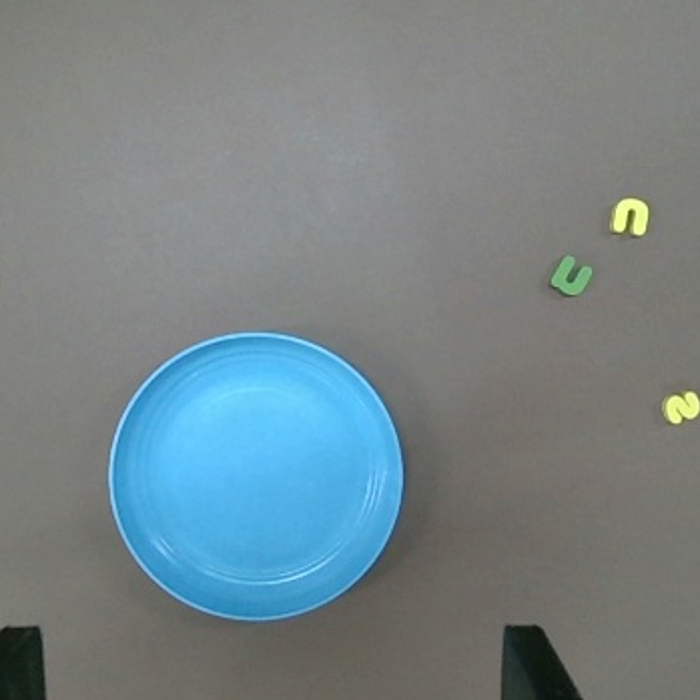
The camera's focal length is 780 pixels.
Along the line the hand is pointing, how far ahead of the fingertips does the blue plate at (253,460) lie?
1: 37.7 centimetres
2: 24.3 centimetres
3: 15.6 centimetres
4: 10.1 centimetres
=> 1
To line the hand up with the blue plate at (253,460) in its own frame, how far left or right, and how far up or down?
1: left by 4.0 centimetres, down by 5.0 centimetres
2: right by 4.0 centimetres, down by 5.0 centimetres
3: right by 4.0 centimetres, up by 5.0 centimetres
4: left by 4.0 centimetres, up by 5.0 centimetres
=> 1
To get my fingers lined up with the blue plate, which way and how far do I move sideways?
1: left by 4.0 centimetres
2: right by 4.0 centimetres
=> 1
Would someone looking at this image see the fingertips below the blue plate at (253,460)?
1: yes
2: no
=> 1
